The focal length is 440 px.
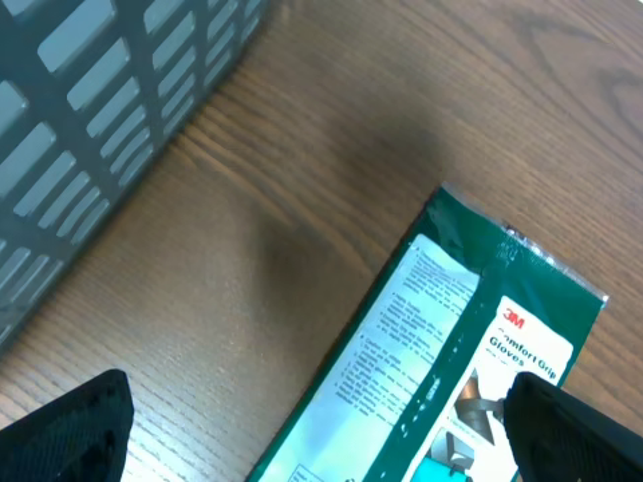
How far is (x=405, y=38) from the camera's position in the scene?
0.33 meters

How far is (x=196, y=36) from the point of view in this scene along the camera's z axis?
7.22 inches

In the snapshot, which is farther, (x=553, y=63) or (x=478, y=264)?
(x=553, y=63)

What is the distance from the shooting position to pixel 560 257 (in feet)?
1.03

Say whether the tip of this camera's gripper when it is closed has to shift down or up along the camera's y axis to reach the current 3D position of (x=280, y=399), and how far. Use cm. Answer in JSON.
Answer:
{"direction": "down", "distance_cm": 6.1}

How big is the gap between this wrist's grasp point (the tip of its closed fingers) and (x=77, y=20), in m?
0.11

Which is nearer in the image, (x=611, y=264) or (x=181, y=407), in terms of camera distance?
(x=181, y=407)

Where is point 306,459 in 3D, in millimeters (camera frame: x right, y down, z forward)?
(-9, 122, 240)

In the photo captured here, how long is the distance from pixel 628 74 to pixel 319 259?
31.4 cm

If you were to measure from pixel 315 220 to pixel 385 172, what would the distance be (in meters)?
0.06

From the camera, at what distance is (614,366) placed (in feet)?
1.00

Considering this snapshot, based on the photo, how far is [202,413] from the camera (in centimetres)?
25.0

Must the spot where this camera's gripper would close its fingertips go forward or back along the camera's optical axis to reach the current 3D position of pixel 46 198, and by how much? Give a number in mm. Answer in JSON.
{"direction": "forward", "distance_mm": 58}

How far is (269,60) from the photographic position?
308 millimetres

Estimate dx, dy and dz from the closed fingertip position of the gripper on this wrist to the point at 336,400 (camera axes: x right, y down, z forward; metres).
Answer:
(0.011, 0.059, 0.156)

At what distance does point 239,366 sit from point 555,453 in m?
0.21

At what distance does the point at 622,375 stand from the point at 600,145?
175 mm

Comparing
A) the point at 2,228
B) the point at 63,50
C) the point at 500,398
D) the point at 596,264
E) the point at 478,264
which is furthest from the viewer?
the point at 596,264

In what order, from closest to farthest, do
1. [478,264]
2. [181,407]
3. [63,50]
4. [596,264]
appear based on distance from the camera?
[63,50] → [181,407] → [478,264] → [596,264]

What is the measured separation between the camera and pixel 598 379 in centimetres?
29.9

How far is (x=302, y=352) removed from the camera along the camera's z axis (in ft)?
0.88

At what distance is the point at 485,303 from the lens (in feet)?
0.93

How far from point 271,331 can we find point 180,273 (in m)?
0.07

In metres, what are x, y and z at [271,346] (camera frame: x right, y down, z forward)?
(-0.031, 0.064, 0.265)

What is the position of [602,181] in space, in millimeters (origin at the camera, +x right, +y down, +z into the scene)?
(217, -46, 337)

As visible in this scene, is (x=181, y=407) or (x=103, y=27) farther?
(x=181, y=407)
